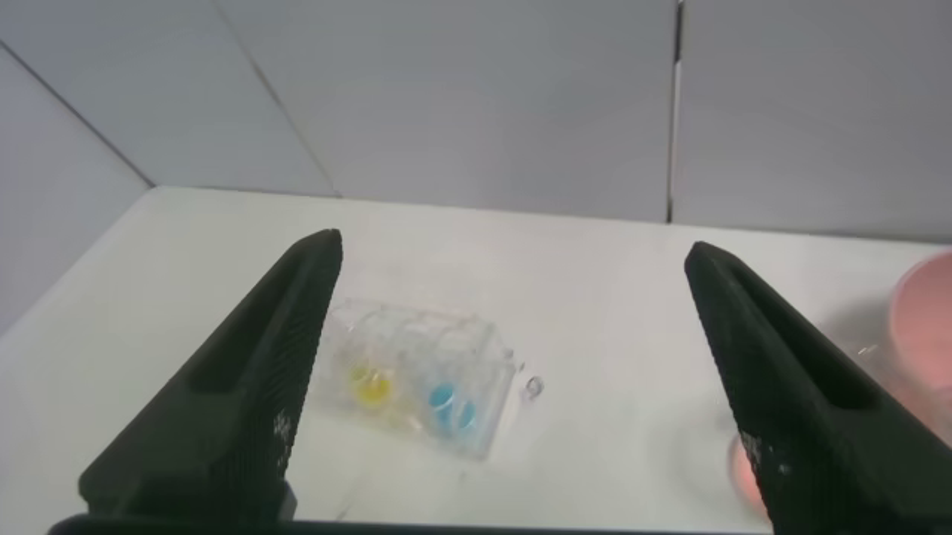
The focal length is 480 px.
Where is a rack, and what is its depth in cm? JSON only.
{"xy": [463, 345], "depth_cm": 37.2}
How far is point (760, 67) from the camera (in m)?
0.322
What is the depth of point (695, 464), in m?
0.331
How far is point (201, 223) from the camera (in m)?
0.680
